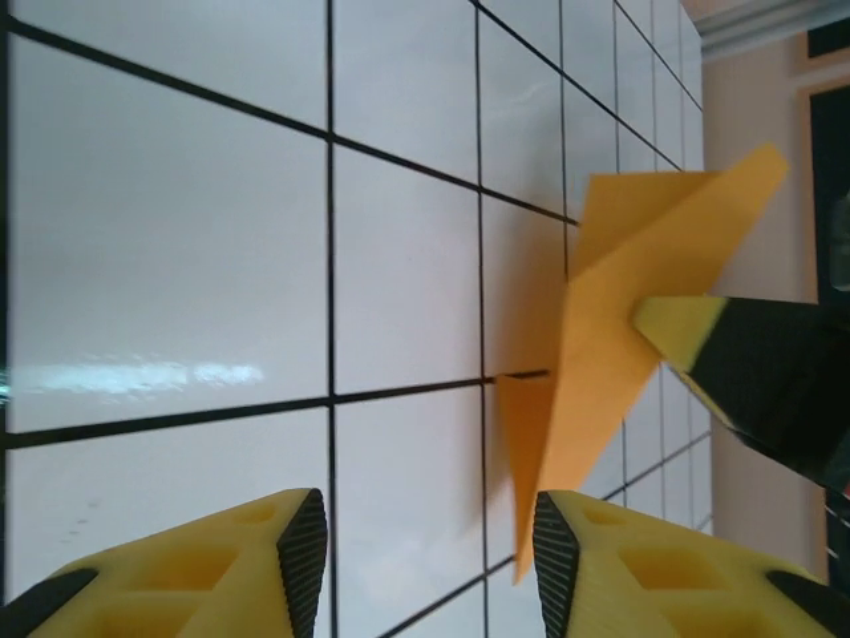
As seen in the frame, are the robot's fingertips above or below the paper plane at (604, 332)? In the frame, the robot's fingertips are below the paper plane at (604, 332).
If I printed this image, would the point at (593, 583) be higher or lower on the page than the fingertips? In the image, the point at (593, 583) appears lower than the fingertips.
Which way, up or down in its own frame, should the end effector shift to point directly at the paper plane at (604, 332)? To aim directly at the paper plane at (604, 332), the end effector must shift, in its own frame, down.
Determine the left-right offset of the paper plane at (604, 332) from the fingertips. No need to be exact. Roughly 0.08 meters right for the paper plane at (604, 332).
